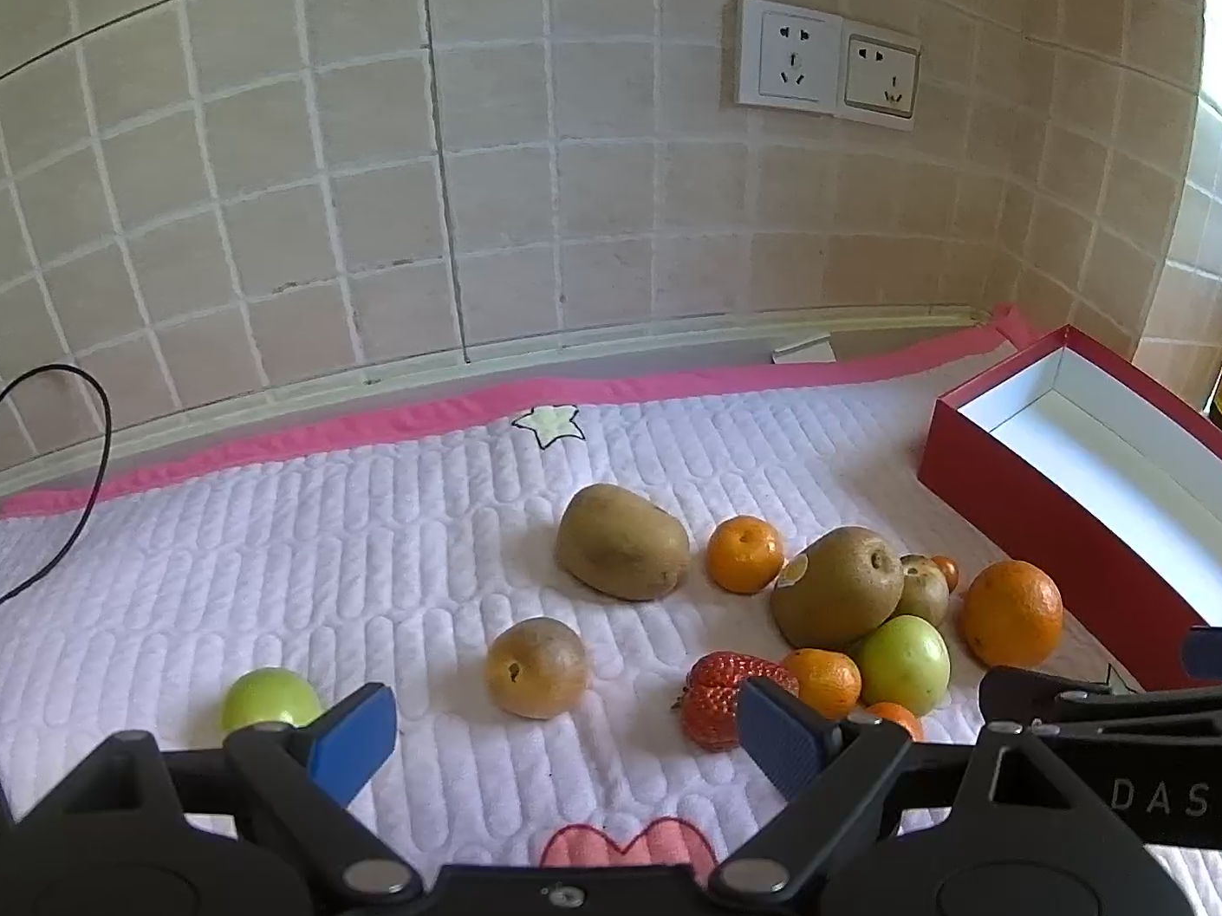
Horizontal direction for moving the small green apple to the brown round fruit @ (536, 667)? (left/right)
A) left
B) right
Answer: B)
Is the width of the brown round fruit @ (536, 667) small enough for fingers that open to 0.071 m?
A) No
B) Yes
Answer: B)
